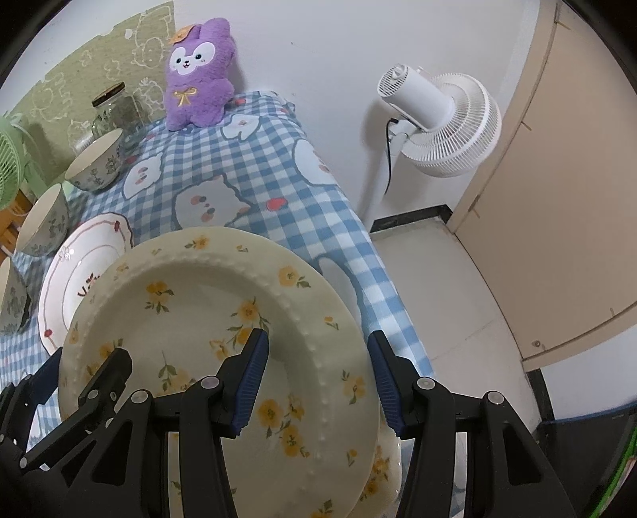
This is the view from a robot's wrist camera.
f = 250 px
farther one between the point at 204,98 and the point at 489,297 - The point at 489,297
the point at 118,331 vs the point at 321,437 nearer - The point at 321,437
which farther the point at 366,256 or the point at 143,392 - The point at 366,256
